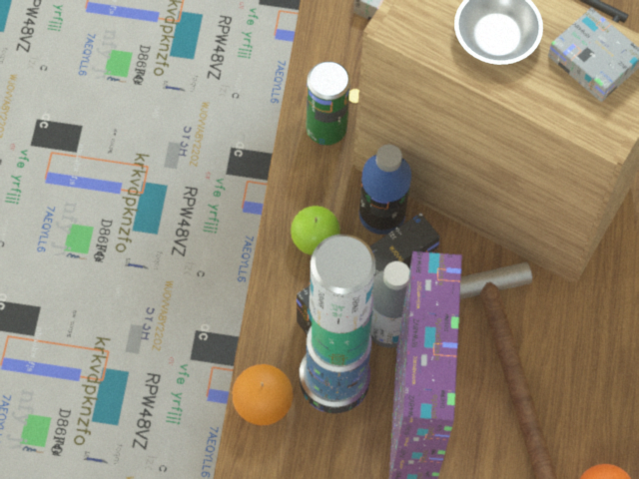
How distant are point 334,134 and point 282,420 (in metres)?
0.377

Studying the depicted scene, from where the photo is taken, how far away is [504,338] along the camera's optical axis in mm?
2218

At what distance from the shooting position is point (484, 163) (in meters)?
2.130

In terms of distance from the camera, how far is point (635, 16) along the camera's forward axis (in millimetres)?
2432

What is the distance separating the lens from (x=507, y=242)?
2.279m

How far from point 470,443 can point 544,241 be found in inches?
10.27

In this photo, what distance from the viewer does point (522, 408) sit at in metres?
2.184

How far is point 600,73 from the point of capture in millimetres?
1977

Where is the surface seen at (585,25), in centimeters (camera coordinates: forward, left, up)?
(200.0, -29.2, 23.5)

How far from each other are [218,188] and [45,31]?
17.82 inches

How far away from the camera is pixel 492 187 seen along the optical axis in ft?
7.123

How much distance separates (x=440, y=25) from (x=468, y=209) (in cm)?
30.5

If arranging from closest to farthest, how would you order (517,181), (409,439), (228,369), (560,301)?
(409,439) → (517,181) → (560,301) → (228,369)

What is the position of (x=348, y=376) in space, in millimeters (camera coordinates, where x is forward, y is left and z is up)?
(2096, -34, -158)

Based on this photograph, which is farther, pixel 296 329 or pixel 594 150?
pixel 296 329

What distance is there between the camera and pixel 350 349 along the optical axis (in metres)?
2.025

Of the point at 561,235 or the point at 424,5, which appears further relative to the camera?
the point at 561,235
